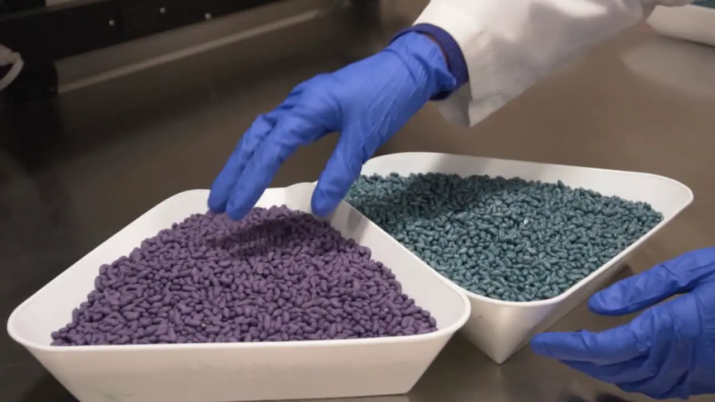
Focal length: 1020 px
Query: How far back from the lens is the blue nitrile glove @ (329, 111)?
Result: approximately 69.4 cm
